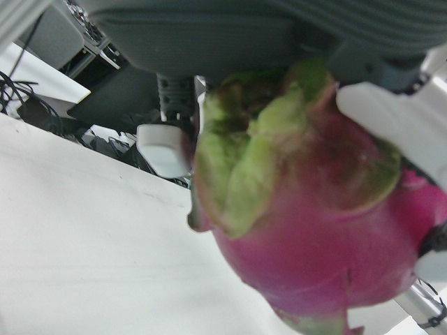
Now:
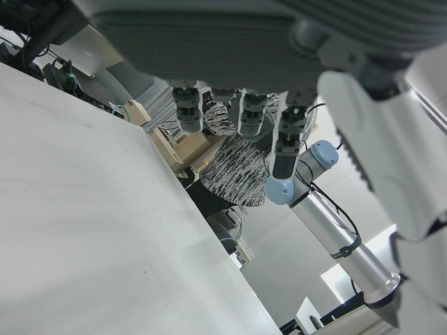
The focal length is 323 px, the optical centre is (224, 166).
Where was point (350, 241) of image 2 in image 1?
[438, 312]
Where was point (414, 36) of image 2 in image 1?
on the gripper
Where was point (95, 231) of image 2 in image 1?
[211, 308]
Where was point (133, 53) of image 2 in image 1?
on the gripper
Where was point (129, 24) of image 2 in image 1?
on the gripper
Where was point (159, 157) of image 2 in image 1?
hidden
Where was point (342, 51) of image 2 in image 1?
on the gripper
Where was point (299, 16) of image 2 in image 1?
on the gripper
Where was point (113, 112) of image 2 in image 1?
[188, 188]
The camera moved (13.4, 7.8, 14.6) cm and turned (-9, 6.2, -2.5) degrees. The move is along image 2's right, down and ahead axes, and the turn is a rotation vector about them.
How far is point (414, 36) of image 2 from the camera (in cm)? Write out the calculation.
Same point in image 1: it moves with the camera, so can't triangulate
Estimated depth ≈ 6.6 cm
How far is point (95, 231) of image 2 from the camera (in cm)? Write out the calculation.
Same point in image 1: (211, 308)
Lens distortion: small
Without the rotation = (211, 308) rotated by (9, -6.2, 2.5) degrees = (172, 251)
Parallax in x = 172 - 95 = 77 px
Pixels from centre = 172 - 224 = -52 px
Depth = (focal length * move right - pixels from centre * move ahead) / parallax = (323 * 13.4 - (-52) * 14.6) / 77 = (4328.2 - (-759.2)) / 77 = 5087.4 / 77 = 66.1 cm
